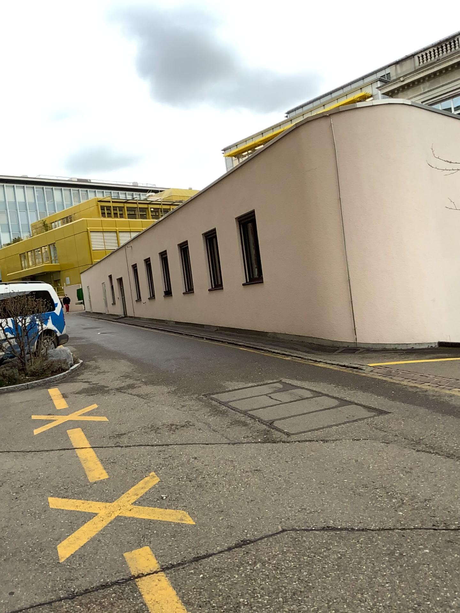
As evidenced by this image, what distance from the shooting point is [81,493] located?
12.2 ft

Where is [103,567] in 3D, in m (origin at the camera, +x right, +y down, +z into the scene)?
(-0.66, 1.41, 2.67)

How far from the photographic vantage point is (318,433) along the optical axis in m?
4.60

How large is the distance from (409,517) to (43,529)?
2231 mm

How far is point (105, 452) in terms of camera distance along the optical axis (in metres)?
4.47

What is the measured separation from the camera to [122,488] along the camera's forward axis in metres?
3.75

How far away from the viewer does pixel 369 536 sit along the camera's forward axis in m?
2.76

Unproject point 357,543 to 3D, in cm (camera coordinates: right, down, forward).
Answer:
(68, 130, 270)

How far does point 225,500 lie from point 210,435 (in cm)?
142

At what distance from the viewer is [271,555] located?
266 cm

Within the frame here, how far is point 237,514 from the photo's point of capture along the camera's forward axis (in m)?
3.15

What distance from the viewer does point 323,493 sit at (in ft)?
11.0

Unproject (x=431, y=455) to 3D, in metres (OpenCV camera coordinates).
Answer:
(1.53, 1.18, 3.86)

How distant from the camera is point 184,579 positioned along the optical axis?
2506mm
